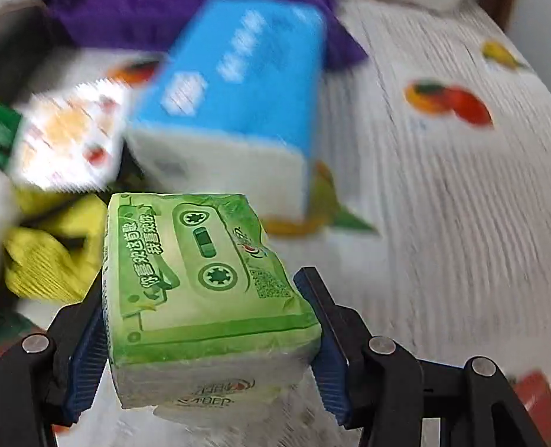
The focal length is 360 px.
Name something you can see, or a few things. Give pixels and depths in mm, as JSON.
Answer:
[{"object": "green tissue pack", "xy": [201, 281], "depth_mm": 92}, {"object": "blue tissue box", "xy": [231, 86], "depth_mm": 169}]

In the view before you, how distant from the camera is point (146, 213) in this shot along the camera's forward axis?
0.10m

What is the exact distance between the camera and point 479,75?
1.004 ft

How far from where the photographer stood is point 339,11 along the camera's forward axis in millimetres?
352

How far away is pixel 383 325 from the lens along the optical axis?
0.548 feet

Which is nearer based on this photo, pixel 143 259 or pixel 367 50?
pixel 143 259

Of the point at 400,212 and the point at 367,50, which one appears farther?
the point at 367,50

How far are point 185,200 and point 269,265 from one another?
0.112ft

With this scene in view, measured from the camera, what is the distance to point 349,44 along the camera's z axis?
289mm

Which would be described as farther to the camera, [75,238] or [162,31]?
[162,31]

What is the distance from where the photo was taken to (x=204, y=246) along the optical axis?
0.329ft

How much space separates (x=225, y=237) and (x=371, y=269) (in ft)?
0.34

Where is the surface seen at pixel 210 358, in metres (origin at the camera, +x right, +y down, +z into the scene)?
(-0.014, 0.031, 0.079)

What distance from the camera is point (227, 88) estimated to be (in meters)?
0.17

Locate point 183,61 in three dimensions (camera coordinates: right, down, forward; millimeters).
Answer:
(-49, -90, 183)

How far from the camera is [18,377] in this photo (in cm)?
5.6

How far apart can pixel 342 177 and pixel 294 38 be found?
0.09 meters

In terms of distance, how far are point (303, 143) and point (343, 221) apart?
6.0cm
